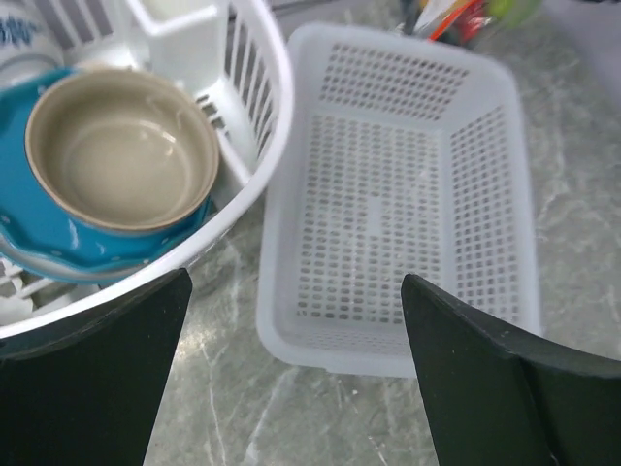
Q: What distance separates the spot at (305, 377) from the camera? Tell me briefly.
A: 16 inches.
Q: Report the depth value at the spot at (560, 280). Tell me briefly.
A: The camera is 19 inches from the spot at (560, 280).
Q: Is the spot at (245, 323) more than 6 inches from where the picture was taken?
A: yes
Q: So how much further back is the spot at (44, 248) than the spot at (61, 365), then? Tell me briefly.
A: My estimate is 9 inches.
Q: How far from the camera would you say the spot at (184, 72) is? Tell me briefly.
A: Estimated at 17 inches.
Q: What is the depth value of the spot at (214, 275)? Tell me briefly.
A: Maybe 16 inches.
